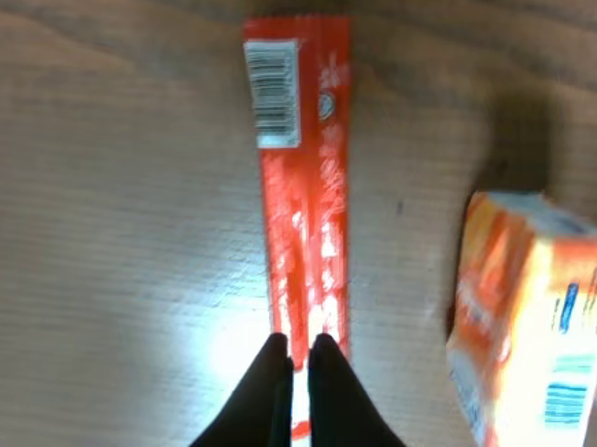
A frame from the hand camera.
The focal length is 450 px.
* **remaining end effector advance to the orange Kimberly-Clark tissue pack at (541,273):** 2.2 cm
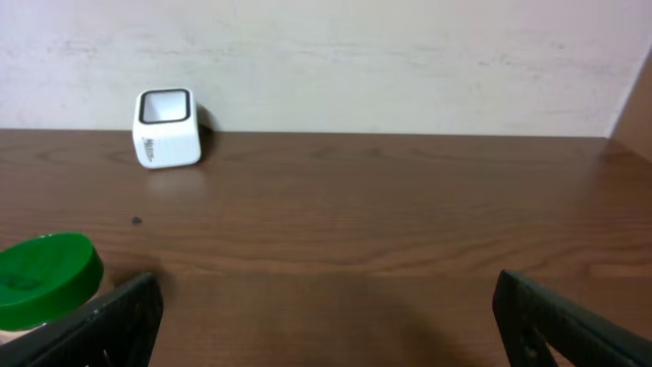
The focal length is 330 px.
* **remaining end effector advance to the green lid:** 9.5 cm
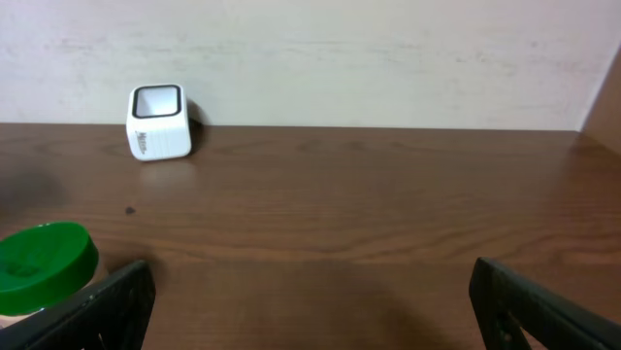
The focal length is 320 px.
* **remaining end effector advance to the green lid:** 9.5 cm
